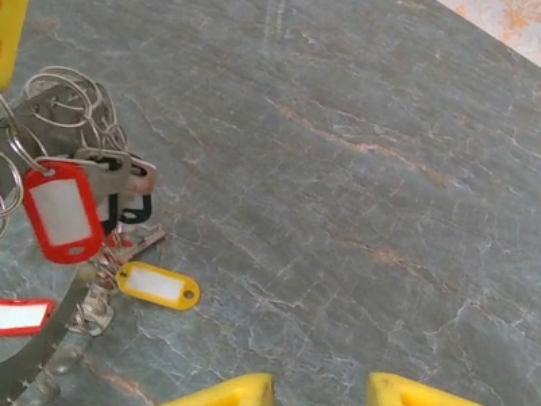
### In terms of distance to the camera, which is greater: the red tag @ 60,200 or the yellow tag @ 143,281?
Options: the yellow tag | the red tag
the yellow tag

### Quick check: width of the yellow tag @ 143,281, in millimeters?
20 mm

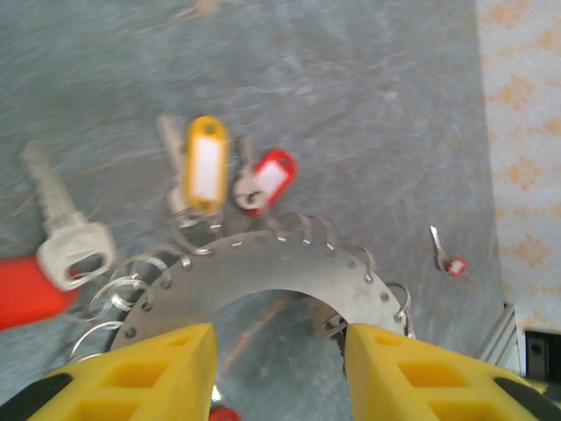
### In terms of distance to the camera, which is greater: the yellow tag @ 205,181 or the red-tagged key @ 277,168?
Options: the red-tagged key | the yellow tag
the red-tagged key

